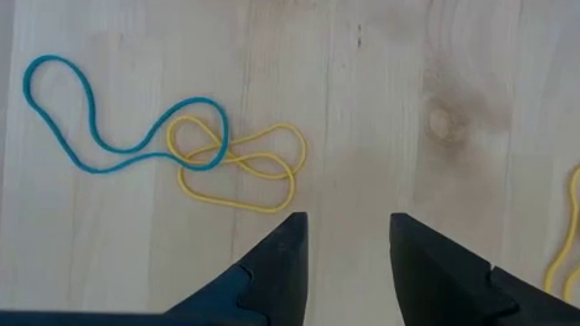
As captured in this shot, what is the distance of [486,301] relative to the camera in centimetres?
6.0

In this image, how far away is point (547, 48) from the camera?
19.6cm

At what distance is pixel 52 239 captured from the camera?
23.3 centimetres

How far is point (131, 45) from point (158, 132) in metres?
0.05

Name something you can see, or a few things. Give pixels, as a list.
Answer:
- yellow band (242, 161)

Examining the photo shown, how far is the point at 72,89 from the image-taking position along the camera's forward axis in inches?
9.06

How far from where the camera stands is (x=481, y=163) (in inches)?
7.90

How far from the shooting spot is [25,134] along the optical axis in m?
0.23

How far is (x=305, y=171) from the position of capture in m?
0.21

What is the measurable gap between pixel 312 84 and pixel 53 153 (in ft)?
0.50

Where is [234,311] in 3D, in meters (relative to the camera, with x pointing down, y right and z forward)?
(0.021, -0.008, 0.058)

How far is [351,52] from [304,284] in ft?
0.48

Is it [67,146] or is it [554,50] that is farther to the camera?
[67,146]

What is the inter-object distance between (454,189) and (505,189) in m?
0.03

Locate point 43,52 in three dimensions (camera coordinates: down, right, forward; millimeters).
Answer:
(-63, -142, 232)

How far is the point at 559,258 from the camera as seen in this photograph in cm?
19.5

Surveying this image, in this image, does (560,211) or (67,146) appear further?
(67,146)
